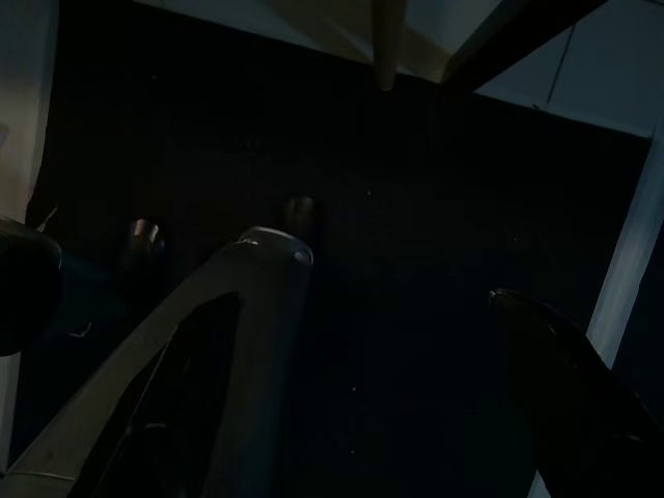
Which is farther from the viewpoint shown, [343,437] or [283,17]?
[343,437]

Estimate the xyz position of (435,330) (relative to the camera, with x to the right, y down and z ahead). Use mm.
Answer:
(173, 150, 682)

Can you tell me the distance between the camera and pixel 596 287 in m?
0.684

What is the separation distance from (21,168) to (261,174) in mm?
371

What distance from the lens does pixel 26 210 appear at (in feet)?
2.142

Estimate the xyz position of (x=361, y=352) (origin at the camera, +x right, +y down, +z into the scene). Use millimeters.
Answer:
(53, 187, 686)

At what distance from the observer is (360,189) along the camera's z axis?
2.121 feet

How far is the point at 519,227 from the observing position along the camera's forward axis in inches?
26.08

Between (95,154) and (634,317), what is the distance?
35.89 inches

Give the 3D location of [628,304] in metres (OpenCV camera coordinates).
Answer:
(0.500, 0.111, 0.690)

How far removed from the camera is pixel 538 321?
9.0 cm

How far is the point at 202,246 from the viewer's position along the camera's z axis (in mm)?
658

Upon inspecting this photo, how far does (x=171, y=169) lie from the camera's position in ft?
2.106

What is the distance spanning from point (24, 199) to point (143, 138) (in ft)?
0.703

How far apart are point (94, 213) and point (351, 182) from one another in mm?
402

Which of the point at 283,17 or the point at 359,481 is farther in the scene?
the point at 359,481

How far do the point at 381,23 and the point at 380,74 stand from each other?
0.122m

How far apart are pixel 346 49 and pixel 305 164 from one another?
0.176 m

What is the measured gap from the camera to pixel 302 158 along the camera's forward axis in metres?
0.638

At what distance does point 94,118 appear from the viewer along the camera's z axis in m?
0.633
